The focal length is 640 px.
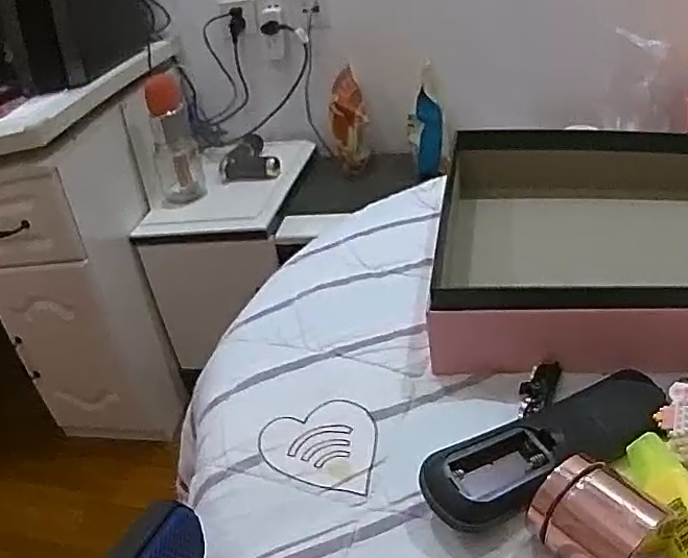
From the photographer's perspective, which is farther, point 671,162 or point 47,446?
point 47,446

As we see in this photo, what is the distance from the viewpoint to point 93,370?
125.9 centimetres

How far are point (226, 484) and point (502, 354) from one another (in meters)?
0.170

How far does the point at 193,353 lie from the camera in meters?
1.390

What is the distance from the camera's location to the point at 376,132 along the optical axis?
1.428 metres

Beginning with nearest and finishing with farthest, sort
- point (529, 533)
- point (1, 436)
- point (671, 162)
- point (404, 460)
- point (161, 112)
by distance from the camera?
point (529, 533)
point (404, 460)
point (671, 162)
point (161, 112)
point (1, 436)

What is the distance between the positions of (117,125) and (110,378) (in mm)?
502

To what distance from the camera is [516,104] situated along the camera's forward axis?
132.3cm

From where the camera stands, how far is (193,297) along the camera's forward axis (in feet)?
4.258

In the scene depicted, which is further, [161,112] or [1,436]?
[1,436]

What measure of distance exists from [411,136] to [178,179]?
48.2 cm

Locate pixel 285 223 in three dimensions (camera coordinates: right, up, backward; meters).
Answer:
(-0.113, 0.105, -1.224)

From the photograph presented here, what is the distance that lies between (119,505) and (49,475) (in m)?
0.232

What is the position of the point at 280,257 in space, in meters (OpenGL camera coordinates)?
(-0.122, 0.042, -1.223)

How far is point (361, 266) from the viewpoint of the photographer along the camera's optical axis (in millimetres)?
478

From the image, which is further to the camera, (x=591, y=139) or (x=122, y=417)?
(x=122, y=417)

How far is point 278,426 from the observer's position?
0.351 meters

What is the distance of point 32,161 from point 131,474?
681 mm

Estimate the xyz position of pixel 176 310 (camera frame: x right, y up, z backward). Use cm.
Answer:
(-35.3, -6.2, -132.3)

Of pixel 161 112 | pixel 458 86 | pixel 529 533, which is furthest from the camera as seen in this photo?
pixel 458 86

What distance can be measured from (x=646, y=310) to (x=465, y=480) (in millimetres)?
141

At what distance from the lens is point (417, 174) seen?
132.3cm

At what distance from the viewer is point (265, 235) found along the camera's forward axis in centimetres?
117.7
